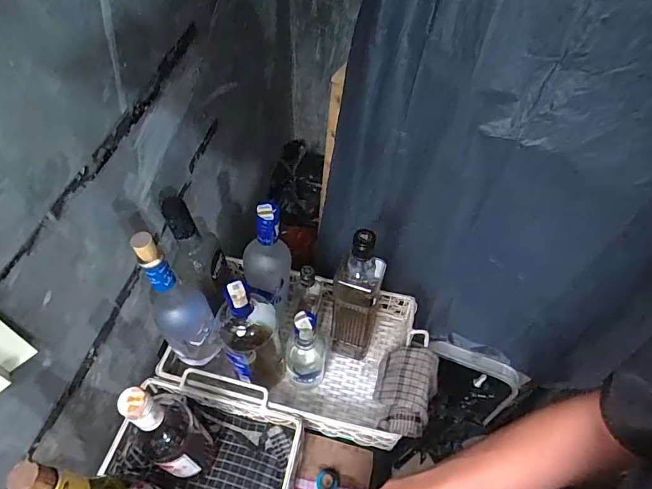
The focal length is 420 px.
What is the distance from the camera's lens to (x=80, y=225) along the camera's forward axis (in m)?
0.45

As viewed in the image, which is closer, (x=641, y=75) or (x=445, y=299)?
(x=641, y=75)

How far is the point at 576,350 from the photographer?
0.82 metres

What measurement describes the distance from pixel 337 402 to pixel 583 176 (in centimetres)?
49.3

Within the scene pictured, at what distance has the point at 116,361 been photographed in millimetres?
572

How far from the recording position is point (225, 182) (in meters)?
0.87

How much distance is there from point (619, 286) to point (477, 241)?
0.726ft

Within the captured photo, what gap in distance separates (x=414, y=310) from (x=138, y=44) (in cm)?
57.2

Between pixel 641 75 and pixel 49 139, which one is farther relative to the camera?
pixel 641 75

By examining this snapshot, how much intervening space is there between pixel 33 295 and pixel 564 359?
88.7cm

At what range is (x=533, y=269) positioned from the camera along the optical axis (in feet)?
2.38

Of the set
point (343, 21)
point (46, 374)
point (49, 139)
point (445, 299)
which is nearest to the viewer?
point (49, 139)

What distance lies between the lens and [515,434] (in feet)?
1.45

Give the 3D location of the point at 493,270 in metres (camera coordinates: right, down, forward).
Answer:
(0.295, 0.046, 0.761)

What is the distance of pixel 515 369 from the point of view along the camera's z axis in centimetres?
90.2

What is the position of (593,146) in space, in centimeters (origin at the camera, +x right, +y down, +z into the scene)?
(33.2, -12.3, 54.3)

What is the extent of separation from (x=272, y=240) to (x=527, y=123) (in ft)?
1.21

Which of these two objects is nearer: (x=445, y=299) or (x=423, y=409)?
(x=423, y=409)

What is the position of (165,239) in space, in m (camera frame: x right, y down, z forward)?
(-0.243, -0.007, 0.626)

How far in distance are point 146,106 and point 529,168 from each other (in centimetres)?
51.4

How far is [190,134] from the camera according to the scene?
674mm

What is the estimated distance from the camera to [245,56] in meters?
1.04

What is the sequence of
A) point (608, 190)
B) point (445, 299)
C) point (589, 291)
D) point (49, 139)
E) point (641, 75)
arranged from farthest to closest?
point (445, 299) → point (589, 291) → point (608, 190) → point (641, 75) → point (49, 139)
